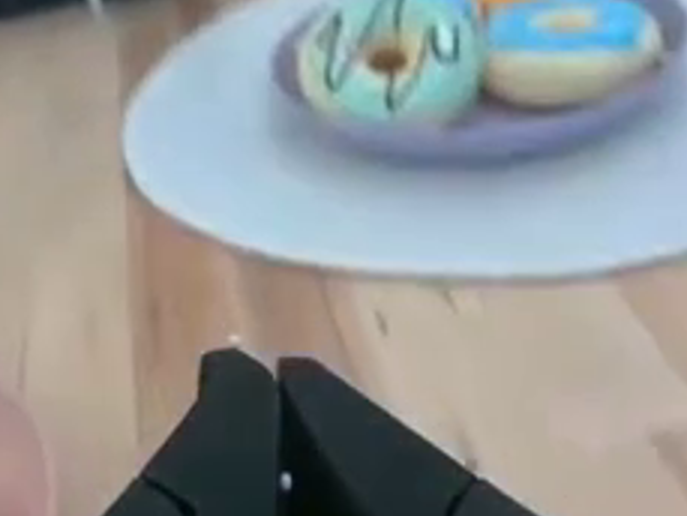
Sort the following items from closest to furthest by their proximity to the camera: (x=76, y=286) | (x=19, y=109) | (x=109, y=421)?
(x=109, y=421)
(x=76, y=286)
(x=19, y=109)

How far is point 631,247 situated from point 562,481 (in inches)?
4.59

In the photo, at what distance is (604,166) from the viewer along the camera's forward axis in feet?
1.413

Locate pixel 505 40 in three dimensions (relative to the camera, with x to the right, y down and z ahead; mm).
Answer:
(73, -101, 467)

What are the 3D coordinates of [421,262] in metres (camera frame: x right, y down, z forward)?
(0.029, 0.001, 0.393)

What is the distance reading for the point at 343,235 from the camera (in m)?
0.413

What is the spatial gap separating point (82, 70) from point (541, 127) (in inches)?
12.33

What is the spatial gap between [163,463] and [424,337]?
28.5 centimetres

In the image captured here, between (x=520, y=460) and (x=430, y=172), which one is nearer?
(x=520, y=460)

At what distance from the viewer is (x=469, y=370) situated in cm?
34.4

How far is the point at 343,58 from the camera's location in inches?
18.01

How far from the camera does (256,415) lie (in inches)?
3.54

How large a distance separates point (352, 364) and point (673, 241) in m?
0.130

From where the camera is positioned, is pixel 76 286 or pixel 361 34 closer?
pixel 76 286

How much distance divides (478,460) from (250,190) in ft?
0.621

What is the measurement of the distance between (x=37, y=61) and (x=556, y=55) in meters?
0.353

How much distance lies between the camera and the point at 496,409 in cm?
32.7

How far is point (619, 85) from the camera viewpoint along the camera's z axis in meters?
0.451

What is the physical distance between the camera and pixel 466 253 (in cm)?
39.3

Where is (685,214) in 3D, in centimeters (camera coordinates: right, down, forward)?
(12.8, -1.7, 39.8)

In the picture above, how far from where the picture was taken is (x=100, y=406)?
1.140ft

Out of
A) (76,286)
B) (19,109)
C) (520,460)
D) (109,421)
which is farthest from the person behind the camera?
(19,109)

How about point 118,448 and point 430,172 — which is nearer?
point 118,448
